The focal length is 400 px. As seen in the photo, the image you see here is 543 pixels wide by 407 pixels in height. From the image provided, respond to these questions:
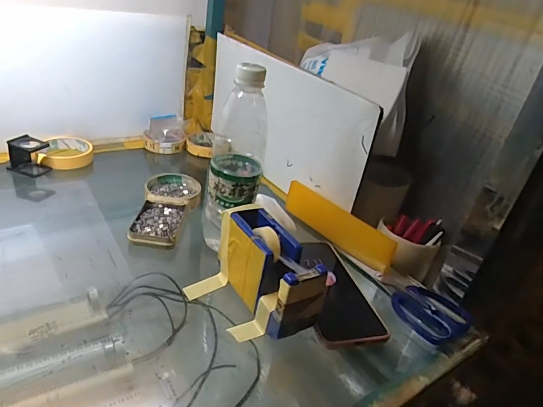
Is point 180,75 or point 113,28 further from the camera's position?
point 180,75

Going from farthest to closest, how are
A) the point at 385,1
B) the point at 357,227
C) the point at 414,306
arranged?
the point at 385,1
the point at 357,227
the point at 414,306

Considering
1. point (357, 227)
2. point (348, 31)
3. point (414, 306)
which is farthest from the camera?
point (348, 31)

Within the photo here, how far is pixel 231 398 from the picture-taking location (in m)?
0.513

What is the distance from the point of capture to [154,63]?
0.746 metres

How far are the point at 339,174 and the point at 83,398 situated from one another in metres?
0.411

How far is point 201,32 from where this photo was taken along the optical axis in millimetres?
786

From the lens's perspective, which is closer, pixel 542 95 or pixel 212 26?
pixel 542 95

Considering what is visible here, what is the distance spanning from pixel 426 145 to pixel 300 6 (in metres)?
0.430

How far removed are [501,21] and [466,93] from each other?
8.9cm

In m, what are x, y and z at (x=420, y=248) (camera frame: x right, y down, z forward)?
(0.194, 0.059, 0.534)

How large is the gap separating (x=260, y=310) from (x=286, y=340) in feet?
0.736

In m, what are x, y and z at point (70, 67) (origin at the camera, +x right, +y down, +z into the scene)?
(-0.357, -0.242, 0.682)

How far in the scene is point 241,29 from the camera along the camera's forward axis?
999 mm

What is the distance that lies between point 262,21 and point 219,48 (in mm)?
222

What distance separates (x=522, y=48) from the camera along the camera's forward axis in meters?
0.472

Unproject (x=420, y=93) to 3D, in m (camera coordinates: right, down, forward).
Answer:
(0.218, -0.162, 0.600)

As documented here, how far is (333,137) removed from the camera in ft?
1.878

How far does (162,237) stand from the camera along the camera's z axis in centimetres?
48.8

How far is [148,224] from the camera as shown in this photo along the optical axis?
515 millimetres

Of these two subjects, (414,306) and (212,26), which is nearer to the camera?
(414,306)

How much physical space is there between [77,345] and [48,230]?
19.6cm

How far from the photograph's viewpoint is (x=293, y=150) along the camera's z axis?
0.649 metres
